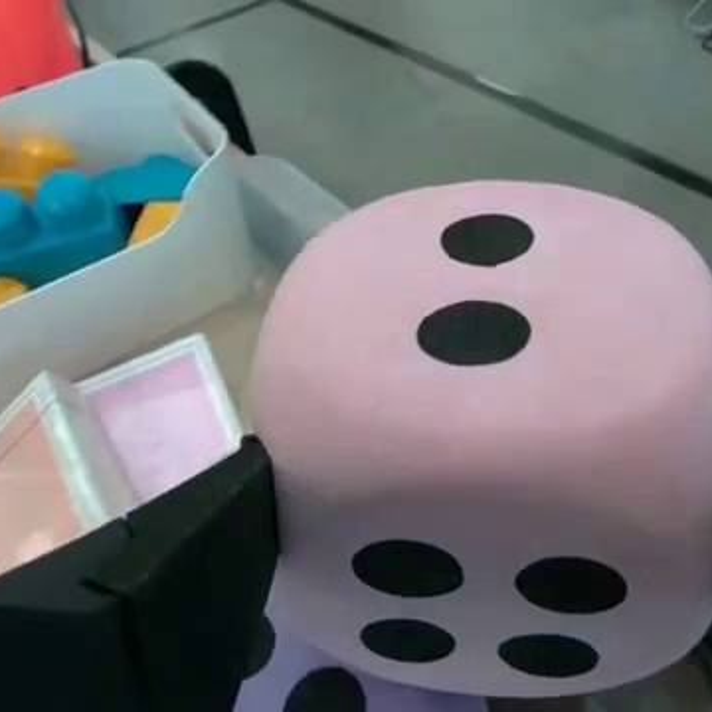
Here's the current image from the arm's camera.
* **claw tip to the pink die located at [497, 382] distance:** 1.1 inches
